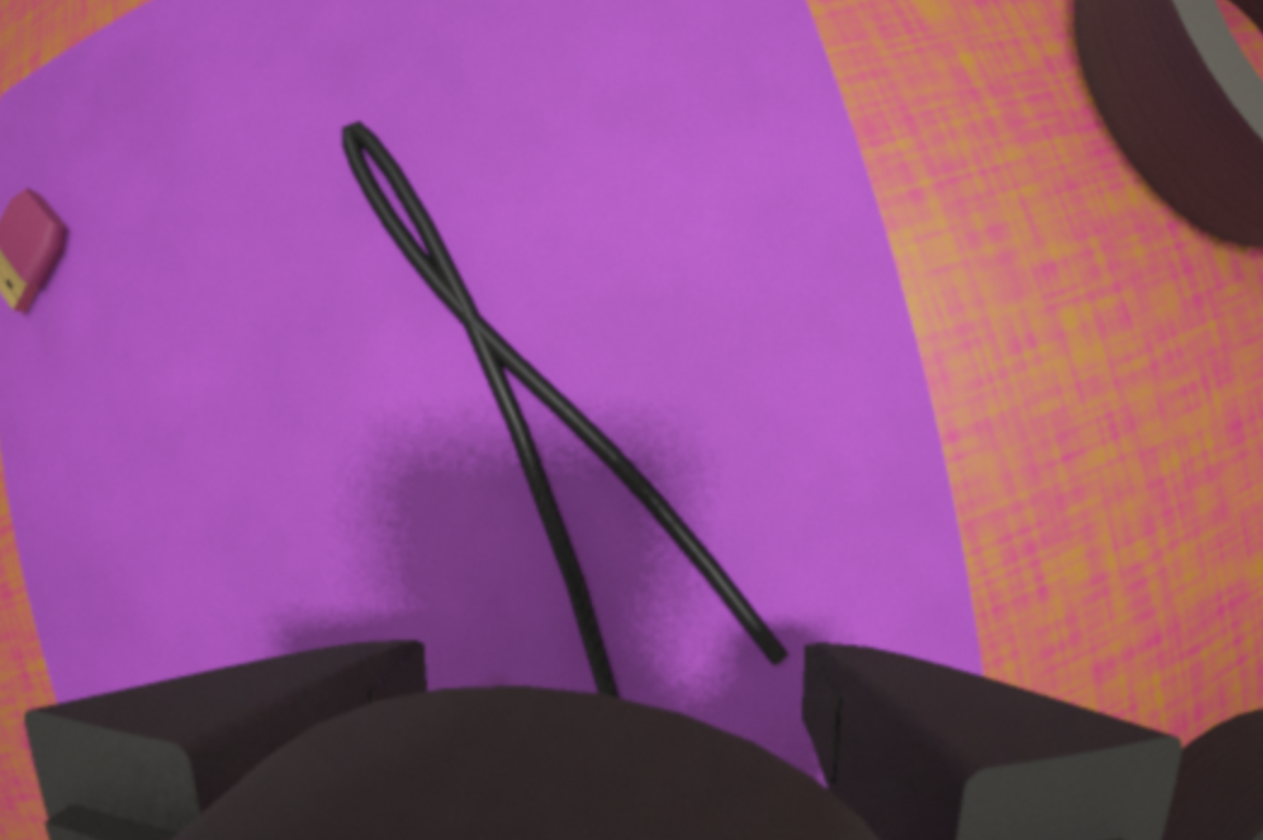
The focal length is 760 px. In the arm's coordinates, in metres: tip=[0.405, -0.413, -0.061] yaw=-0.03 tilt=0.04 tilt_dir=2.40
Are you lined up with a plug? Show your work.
Plug: at (25, 249)
Where the gripper would land: (626, 637)
Error right in the image ≈ -0.189 m
Error up in the image ≈ 0.109 m
Image right, in the arm's axes = (cos(yaw), sin(yaw)) = (cos(-0.03), sin(-0.03)) = (1.000, -0.030)
Image up, in the arm's axes = (-sin(yaw), cos(yaw)) = (0.030, 1.000)
Move = error right * image right + error up * image up = -0.189 * (1.000, -0.030) + 0.109 * (0.030, 1.000) = (-0.186, 0.115) m
New position = tip + move = (0.405, -0.413) + (-0.186, 0.115) = (0.219, -0.298) m
Length of the move = sqrt((-0.186)^2 + 0.115^2) = 0.219 m
Lined up (within 0.02 m)? 0.219 >= 0.02, so no
